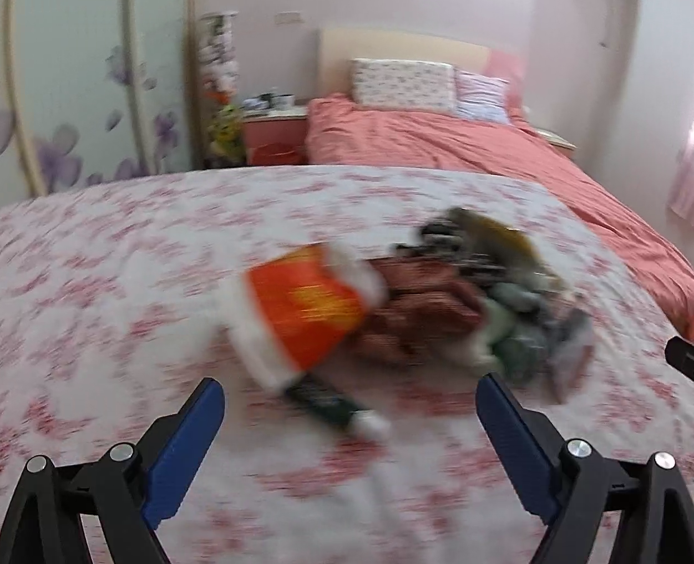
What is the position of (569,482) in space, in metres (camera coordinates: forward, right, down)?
(0.056, 0.051, 0.046)

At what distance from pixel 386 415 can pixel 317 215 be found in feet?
0.76

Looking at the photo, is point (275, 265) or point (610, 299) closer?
point (275, 265)

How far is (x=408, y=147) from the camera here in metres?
1.41

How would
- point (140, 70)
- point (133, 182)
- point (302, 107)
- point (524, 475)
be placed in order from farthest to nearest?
point (302, 107)
point (140, 70)
point (133, 182)
point (524, 475)

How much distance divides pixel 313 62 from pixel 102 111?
148.1 cm

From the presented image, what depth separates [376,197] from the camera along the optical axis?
0.40 m

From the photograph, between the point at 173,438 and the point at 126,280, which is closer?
the point at 173,438

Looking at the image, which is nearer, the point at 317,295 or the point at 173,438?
the point at 173,438

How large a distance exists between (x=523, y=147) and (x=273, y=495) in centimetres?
202.3

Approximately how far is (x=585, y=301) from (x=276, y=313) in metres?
0.28

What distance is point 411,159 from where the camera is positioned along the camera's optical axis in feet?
4.15

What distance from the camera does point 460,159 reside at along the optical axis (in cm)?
135.1

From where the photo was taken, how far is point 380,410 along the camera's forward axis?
188 mm

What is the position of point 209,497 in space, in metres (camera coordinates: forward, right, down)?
(0.138, -0.070, 0.109)

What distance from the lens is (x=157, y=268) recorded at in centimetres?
27.7

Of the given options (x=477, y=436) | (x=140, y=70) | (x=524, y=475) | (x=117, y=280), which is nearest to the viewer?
(x=524, y=475)

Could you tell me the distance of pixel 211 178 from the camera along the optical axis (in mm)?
433

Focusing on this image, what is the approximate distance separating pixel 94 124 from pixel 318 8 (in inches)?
64.24

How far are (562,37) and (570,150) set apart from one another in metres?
1.02

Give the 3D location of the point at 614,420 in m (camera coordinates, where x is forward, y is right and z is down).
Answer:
(0.173, 0.190, 0.098)

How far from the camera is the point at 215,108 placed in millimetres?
1990

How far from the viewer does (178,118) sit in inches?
71.69
